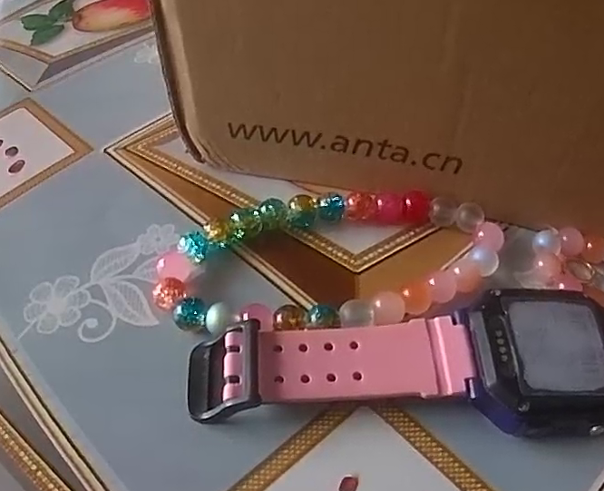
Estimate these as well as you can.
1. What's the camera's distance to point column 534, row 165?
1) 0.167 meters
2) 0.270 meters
1)
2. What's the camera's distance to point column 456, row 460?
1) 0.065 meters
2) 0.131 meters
2)
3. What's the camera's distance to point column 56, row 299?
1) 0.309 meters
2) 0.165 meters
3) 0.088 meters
2)
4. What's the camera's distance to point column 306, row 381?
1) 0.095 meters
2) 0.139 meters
2)
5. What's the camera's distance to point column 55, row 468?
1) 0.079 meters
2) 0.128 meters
2)
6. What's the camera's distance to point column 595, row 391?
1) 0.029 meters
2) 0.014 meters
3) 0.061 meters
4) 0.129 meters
4)
